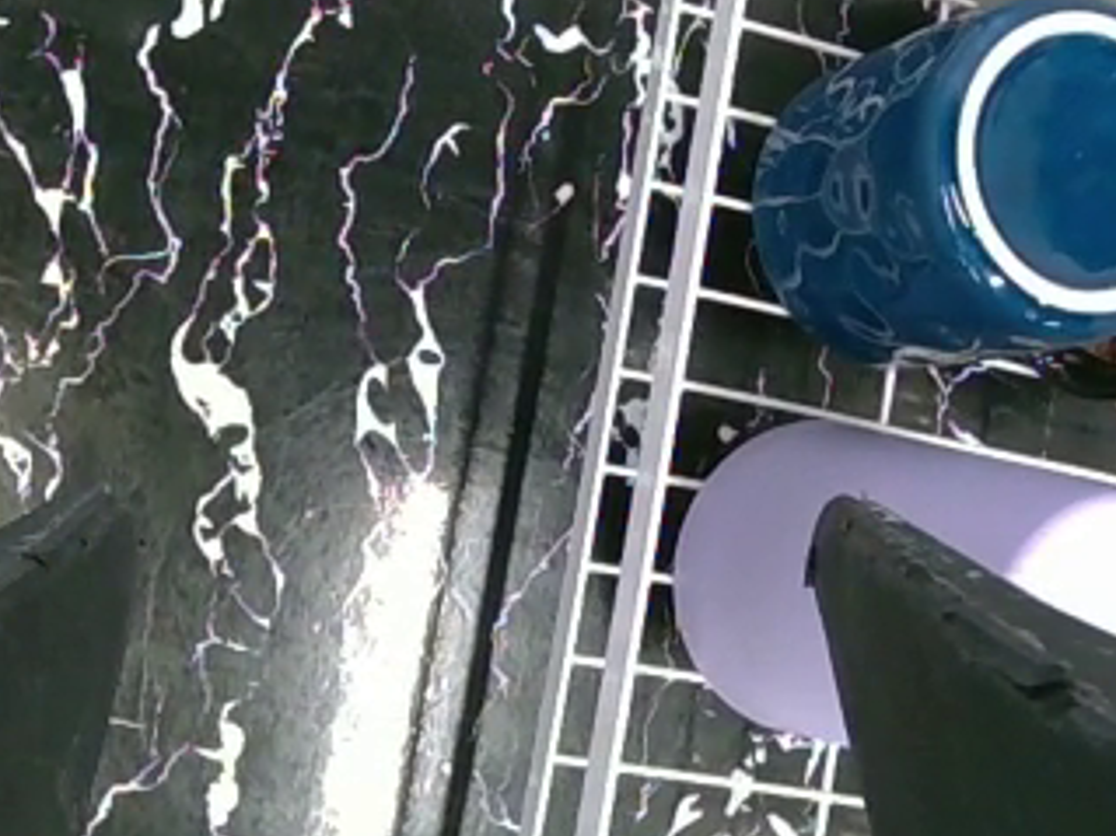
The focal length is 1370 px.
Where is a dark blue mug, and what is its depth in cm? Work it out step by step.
Location: (995, 187)
Endpoints: (934, 25), (1031, 350)
Apparent span = √((1031 - 934)² + (350 - 25)²) = 339 px
Physical span ≈ 7.9 cm
Distance from the camera = focal length × physical span / apparent span = 1370 × 7.9 / 339 = 31.9 cm
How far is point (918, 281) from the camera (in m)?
0.317
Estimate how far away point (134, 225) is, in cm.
38.8
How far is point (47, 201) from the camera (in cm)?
38.3
